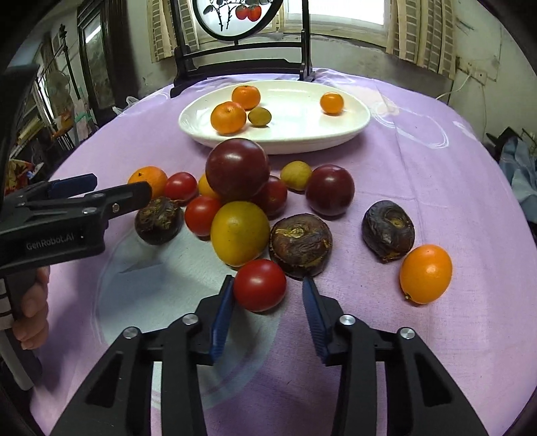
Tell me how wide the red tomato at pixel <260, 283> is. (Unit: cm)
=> For the red tomato at pixel <260, 283>, the width is 2.9 centimeters.
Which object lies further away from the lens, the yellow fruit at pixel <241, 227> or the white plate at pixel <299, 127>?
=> Of the pair the yellow fruit at pixel <241, 227> and the white plate at pixel <299, 127>, the one farther out is the white plate.
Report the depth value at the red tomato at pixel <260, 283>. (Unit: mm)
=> In this image, the depth of the red tomato at pixel <260, 283> is roughly 104 millimeters.
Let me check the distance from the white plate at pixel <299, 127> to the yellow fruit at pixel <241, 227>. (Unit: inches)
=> In the real scene, the white plate at pixel <299, 127> and the yellow fruit at pixel <241, 227> are separated by 7.1 inches, point to point.
